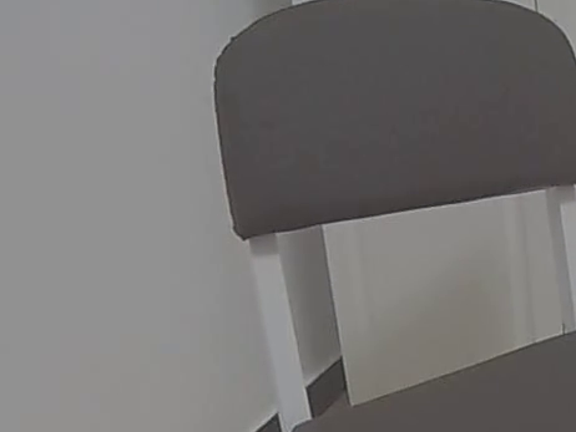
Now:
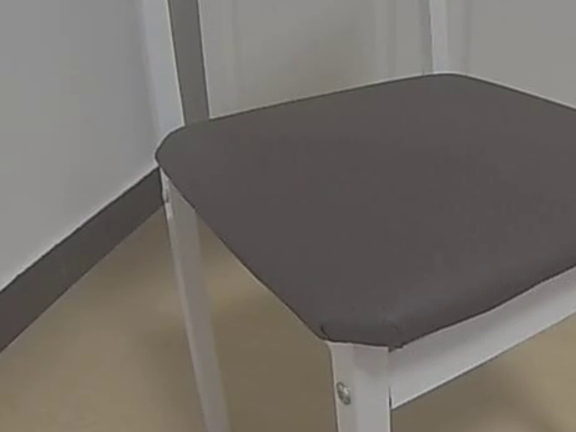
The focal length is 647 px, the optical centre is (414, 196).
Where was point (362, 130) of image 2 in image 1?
[504, 427]
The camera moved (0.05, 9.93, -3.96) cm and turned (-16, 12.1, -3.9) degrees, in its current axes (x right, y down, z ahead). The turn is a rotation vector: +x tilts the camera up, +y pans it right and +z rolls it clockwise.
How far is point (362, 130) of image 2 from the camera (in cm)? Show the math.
In image 1: (504, 427)
Lens distortion: too large to triangulate
Estimated depth ≈ 57.3 cm
